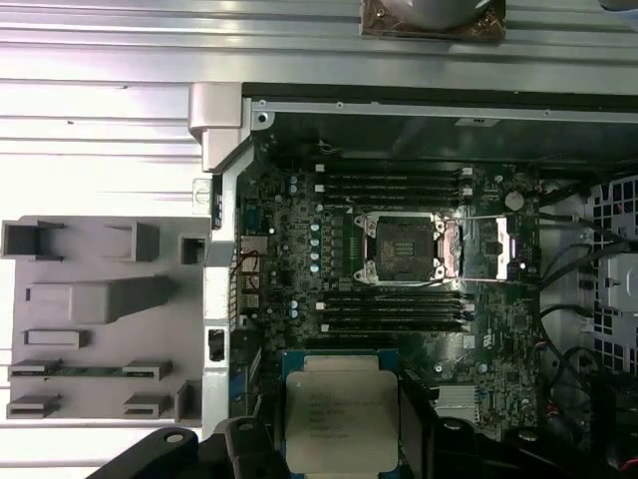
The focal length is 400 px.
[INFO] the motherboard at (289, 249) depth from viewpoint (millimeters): 399
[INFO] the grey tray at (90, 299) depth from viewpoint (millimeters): 269
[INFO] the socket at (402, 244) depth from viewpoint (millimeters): 402
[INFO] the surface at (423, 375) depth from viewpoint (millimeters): 401
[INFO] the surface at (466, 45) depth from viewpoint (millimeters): 436
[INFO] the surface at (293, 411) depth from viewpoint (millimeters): 143
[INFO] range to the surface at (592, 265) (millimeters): 412
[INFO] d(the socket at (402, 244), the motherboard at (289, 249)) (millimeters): 115
